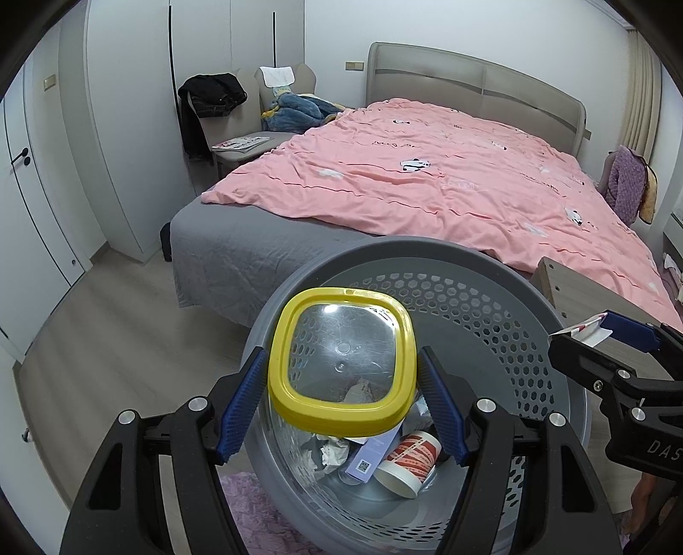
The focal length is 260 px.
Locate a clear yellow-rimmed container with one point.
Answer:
(342,359)

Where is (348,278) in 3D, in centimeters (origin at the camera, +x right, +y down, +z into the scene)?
(0.5, -1.2, 23.1)

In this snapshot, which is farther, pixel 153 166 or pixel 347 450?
pixel 153 166

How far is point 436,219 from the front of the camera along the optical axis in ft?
1.643

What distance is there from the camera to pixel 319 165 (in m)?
0.675

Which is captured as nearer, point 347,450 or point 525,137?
point 347,450

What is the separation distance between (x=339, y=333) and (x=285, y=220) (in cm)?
47.6

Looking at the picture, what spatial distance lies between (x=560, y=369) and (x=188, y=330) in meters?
1.092

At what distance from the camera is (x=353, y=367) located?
10.8 cm

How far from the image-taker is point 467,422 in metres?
0.067

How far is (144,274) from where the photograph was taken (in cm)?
112.0

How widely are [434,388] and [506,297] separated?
0.184m

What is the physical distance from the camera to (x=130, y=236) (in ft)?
3.485

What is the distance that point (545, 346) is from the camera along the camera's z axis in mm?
187

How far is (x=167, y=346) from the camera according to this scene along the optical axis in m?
0.853

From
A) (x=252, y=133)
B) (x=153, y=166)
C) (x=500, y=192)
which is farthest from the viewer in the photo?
(x=252, y=133)

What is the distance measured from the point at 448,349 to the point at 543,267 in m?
0.169

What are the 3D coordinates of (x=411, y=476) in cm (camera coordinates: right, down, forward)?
(8.2, 22.0, 25.1)
